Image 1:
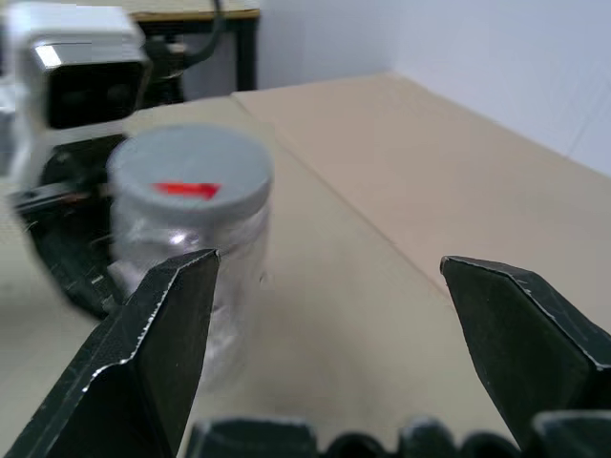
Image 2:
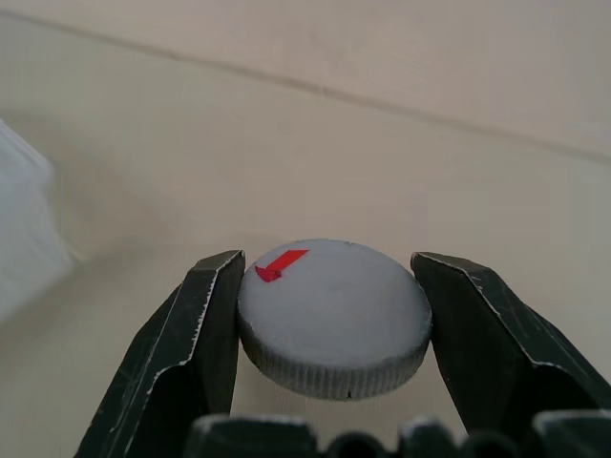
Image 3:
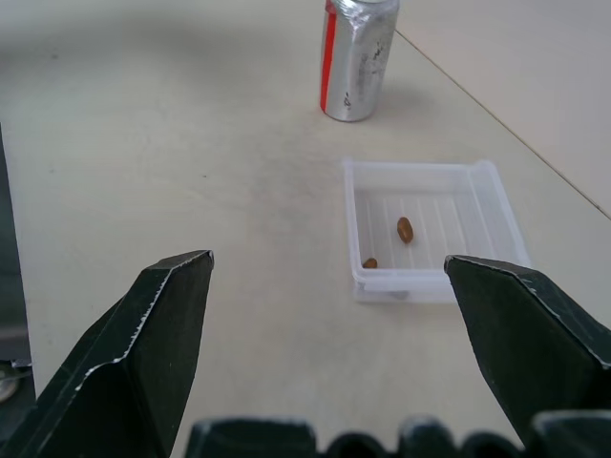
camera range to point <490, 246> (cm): 27
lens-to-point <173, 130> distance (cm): 33
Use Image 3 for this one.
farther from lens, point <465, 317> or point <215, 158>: point <215, 158>
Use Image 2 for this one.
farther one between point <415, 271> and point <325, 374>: point <415, 271>
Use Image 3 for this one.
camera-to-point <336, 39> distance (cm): 30
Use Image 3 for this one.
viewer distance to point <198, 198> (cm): 29
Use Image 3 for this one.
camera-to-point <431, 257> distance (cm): 27
